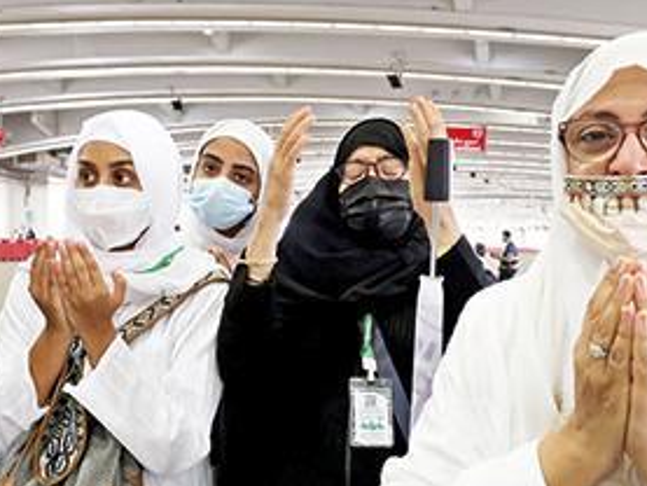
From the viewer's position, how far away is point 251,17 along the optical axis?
12.2m

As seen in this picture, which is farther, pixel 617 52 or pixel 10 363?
pixel 10 363

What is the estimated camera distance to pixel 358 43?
14912 millimetres

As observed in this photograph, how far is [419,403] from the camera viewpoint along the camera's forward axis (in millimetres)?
1679

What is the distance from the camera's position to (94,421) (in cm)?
175

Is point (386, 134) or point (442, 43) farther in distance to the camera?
point (442, 43)

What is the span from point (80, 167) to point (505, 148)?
944 inches

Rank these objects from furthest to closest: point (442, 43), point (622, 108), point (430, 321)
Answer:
point (442, 43) > point (430, 321) > point (622, 108)

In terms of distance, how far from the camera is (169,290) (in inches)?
76.6

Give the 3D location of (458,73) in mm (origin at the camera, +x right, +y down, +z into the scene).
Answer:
(2443, -3073, 15080)

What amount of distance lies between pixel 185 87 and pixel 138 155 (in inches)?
685

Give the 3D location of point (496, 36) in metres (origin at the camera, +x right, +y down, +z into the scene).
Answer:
(2.54, -3.05, 12.30)

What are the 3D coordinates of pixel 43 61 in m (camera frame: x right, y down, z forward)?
(-5.38, -3.47, 15.66)

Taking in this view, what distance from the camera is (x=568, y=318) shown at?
1.16 meters

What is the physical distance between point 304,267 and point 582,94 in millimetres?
733

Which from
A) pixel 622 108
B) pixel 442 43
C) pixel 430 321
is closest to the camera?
pixel 622 108

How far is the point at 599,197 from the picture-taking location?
3.76 feet

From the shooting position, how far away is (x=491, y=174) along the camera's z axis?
3266 centimetres

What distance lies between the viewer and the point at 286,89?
61.4 feet

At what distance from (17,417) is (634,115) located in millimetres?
1395

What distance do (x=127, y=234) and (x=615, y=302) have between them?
1291 mm

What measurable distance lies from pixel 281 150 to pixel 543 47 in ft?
45.7

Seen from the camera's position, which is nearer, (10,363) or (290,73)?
(10,363)
